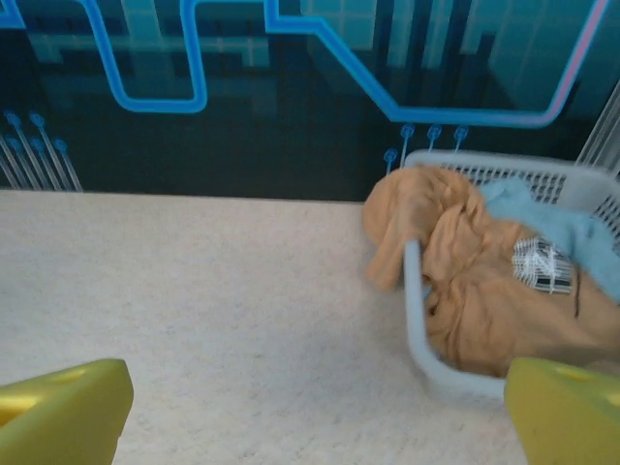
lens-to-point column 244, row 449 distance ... 33 centimetres
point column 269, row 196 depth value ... 61 centimetres
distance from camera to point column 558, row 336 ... 35 centimetres
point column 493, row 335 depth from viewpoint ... 36 centimetres
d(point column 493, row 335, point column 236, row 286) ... 29 centimetres
